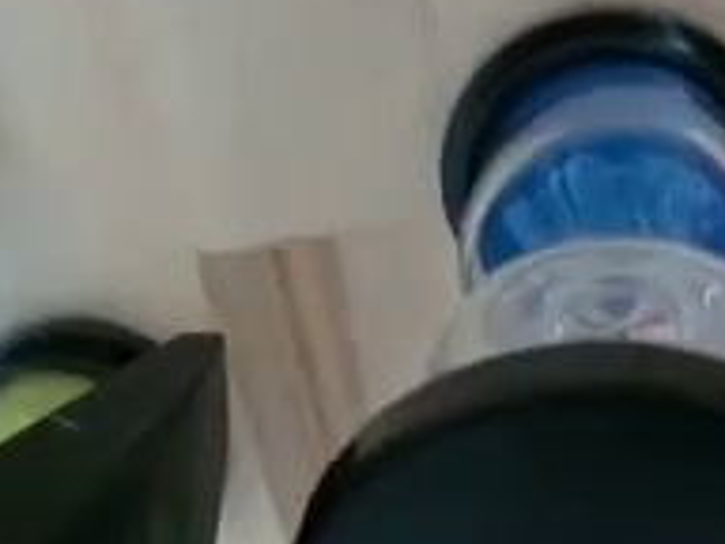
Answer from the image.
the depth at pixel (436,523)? Around 7.1 centimeters.
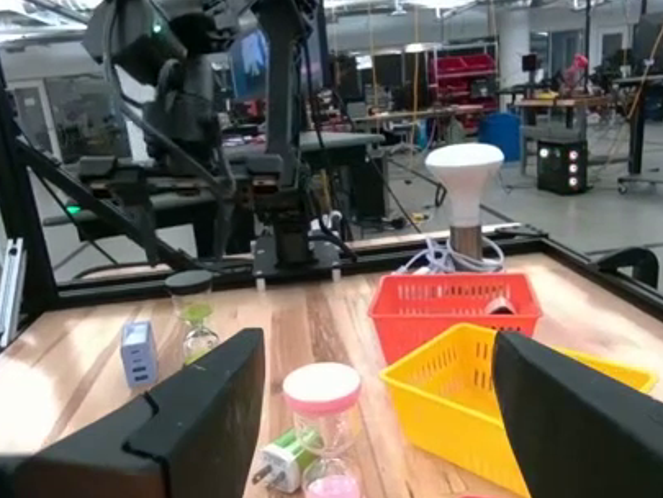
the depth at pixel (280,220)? Around 75.1 centimeters.
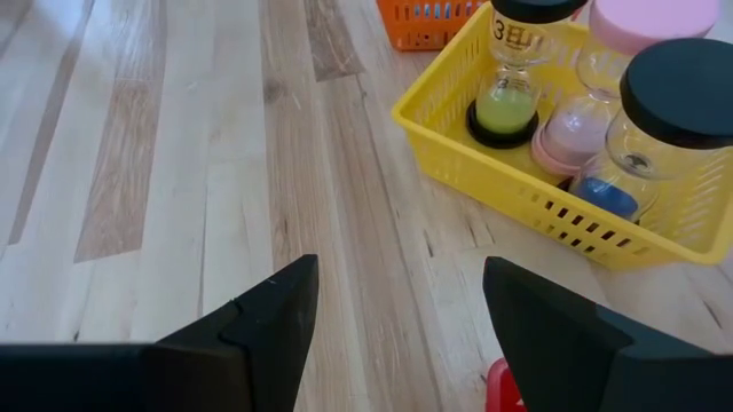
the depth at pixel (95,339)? Around 21.6 centimeters.
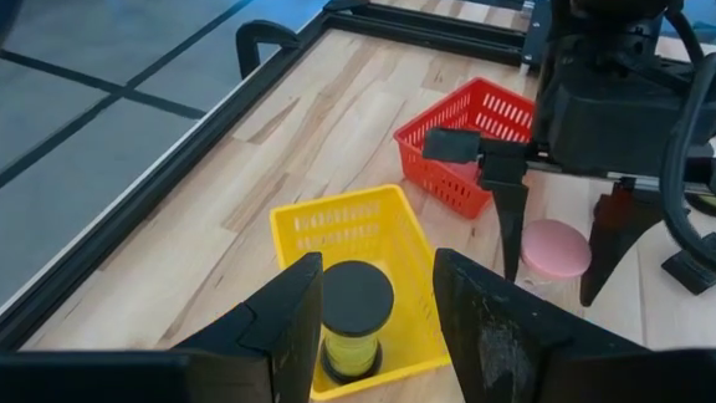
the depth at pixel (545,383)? Around 5.9 centimeters.
